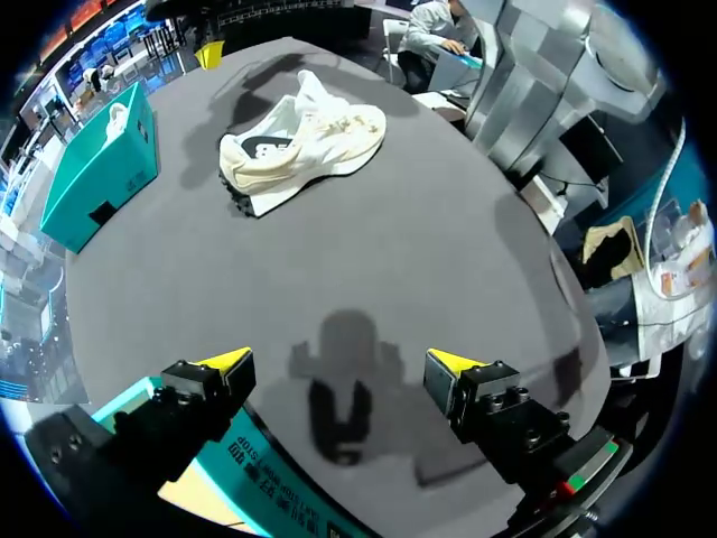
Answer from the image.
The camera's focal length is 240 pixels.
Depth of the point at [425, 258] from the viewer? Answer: 12.7 in
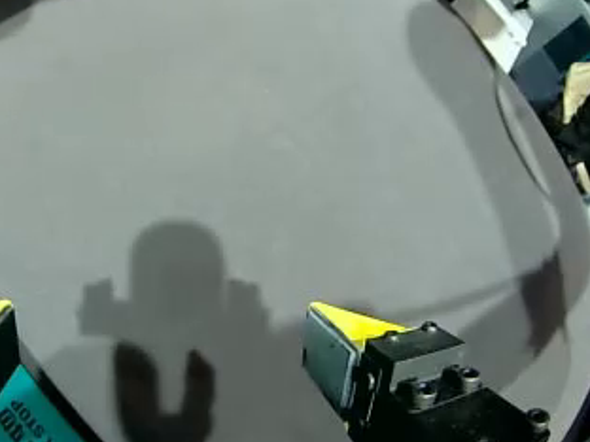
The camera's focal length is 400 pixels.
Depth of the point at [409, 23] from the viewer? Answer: 16.6 in
